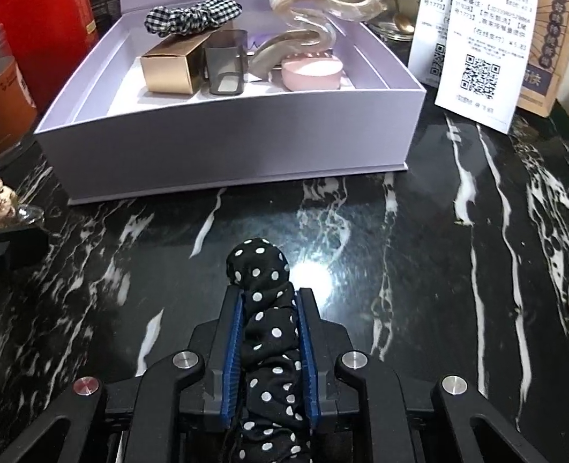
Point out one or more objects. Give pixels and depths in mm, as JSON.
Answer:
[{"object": "checked scrunchie", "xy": [191, 17], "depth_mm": 221}, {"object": "smoky grey square clip", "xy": [226, 71], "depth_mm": 226}, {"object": "pink round case", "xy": [312, 73], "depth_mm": 227}, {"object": "black polka-dot scrunchie", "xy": [269, 358], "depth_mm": 97}, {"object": "lavender gift box", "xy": [223, 159], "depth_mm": 175}, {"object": "gold carton", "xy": [172, 65], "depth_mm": 222}]

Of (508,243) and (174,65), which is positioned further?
(174,65)

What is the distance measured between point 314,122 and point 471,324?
5.15 inches

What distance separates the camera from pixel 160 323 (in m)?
0.141

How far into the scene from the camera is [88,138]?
14.7cm

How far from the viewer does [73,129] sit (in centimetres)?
14.0

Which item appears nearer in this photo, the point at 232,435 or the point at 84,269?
the point at 232,435

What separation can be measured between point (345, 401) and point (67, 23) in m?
0.325

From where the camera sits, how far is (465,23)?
0.677ft

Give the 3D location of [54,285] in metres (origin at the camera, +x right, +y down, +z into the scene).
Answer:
(-0.126, 0.032, 0.148)

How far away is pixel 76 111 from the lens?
183 mm

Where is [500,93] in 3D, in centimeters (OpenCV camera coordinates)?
(18.2, -11.1, 21.5)

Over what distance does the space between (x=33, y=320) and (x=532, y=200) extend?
32.6 cm

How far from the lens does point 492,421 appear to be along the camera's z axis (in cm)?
5.3

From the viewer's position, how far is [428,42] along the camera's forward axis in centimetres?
23.3

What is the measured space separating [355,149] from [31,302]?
0.205m

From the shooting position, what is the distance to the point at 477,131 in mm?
233
